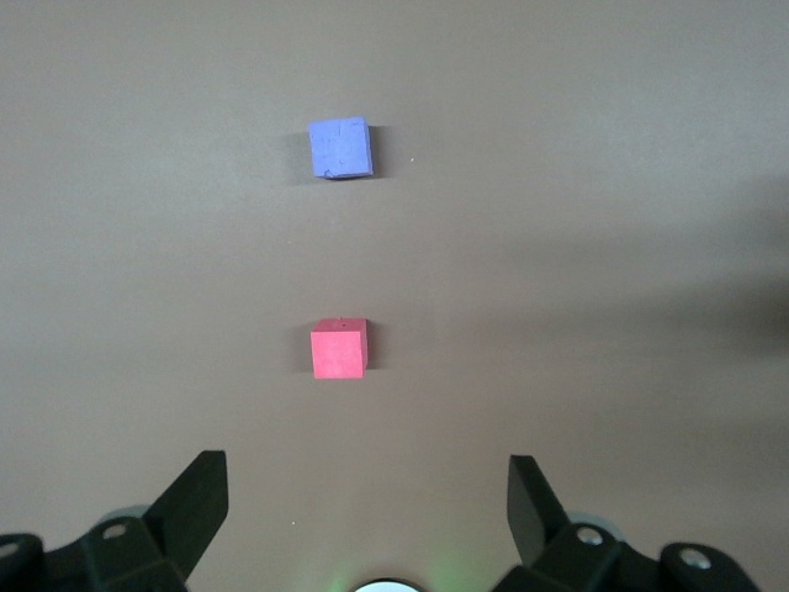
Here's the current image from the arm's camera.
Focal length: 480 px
If detections are sorted by top-left-origin y in descending order, which comes first, the red-pink cube at column 338, row 338 or the purple-blue cube at column 338, row 141?
Answer: The red-pink cube.
If you slide a sheet of paper up over the printed photo from its bottom edge, which of the red-pink cube at column 338, row 338 or the purple-blue cube at column 338, row 141 gets hidden first?
Answer: The red-pink cube.
